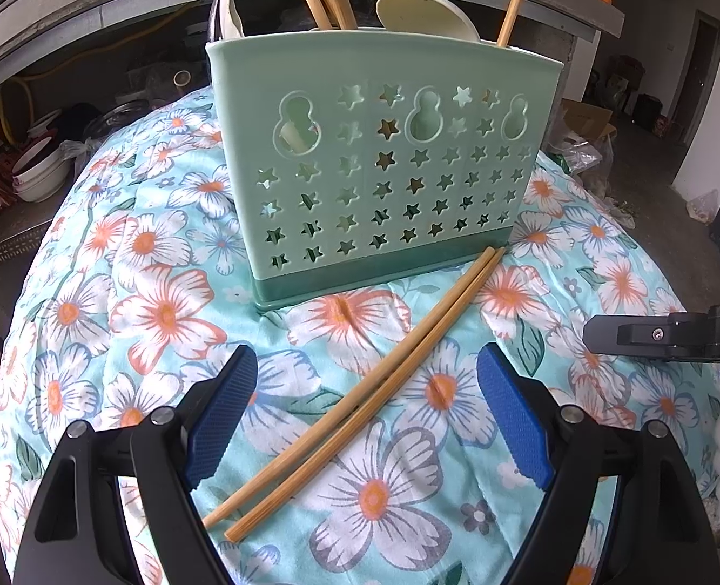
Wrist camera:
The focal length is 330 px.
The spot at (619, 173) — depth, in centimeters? 153.9
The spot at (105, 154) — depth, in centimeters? 30.7
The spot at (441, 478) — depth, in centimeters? 13.2
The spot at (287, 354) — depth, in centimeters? 16.6
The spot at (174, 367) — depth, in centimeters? 15.2
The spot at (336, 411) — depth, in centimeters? 14.6
